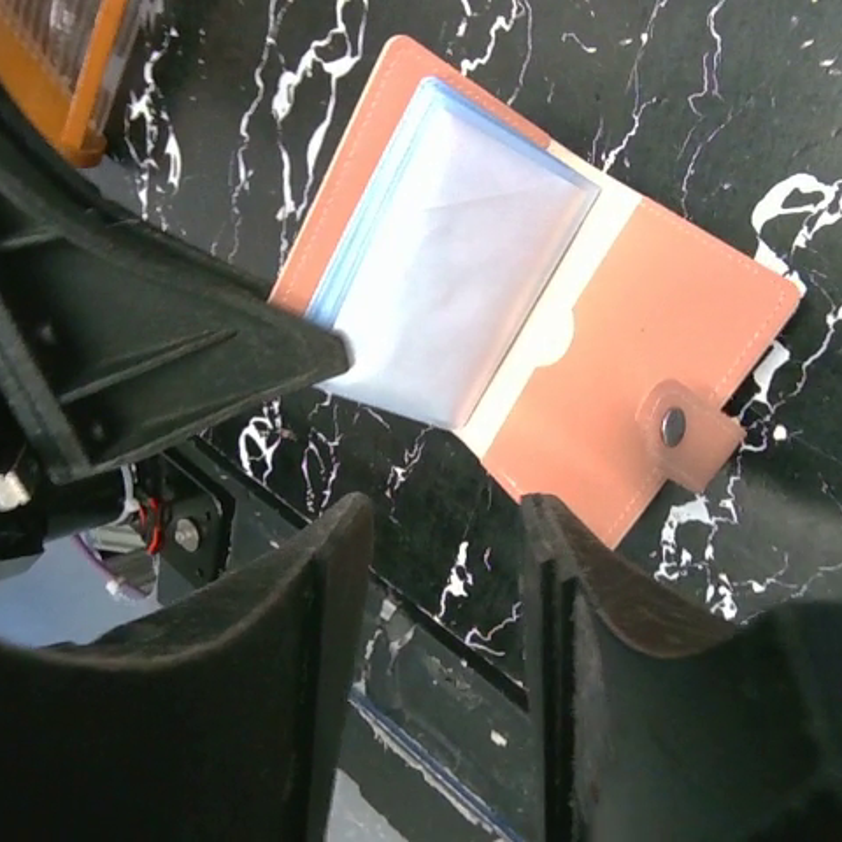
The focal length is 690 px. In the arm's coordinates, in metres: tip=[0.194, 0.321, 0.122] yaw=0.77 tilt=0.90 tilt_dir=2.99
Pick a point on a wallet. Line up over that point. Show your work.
Wallet: pixel (521, 306)
Spot straight below the gripper: (608, 439)
Offset right in the image: about -0.035 m
Offset up in the image: about 0.040 m
Image right, in the arm's axes = (cos(yaw), sin(yaw)) = (cos(0.77), sin(0.77)) = (0.718, 0.696)
Image up, in the arm's axes = (-sin(yaw), cos(yaw)) = (-0.696, 0.718)
Move = offset right * image right + offset up * image up = -0.035 * (0.718, 0.696) + 0.040 * (-0.696, 0.718) = (-0.053, 0.004) m
Target = tip + move = (0.194, 0.321) + (-0.053, 0.004) = (0.141, 0.325) m
Distance to move = sqrt((-0.053)^2 + 0.004^2) = 0.053 m
Already lined up (within 0.02 m)? 0.053 >= 0.02, so no
